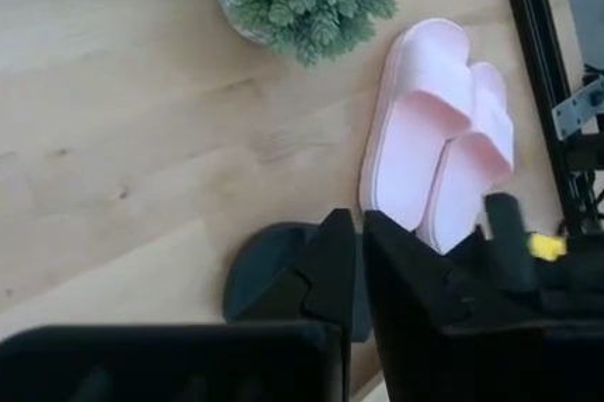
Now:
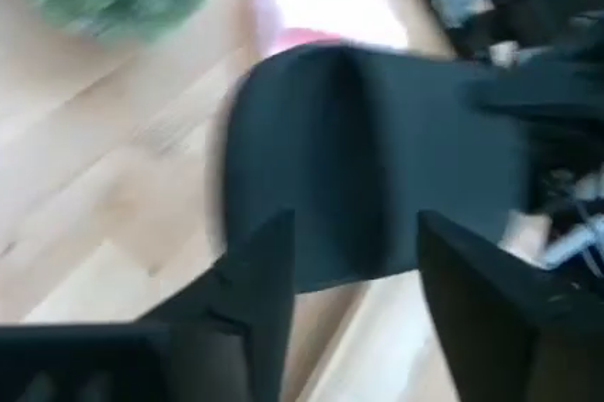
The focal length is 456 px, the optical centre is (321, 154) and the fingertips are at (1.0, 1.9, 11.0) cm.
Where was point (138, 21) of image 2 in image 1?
[301, 44]
